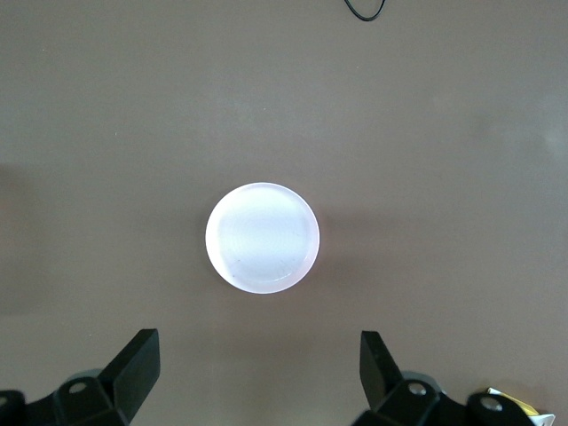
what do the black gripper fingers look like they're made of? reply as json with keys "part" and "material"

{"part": "gripper fingers", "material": "black plastic or painted metal, with metal screws"}

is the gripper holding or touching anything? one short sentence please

no, the gripper is open and doesn't seem to be holding anything.

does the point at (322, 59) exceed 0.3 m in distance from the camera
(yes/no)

Yes.

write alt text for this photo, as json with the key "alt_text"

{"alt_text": "a round white object on a plain grey-brown surface, with two black gripper fingers at the bottom of the view"}

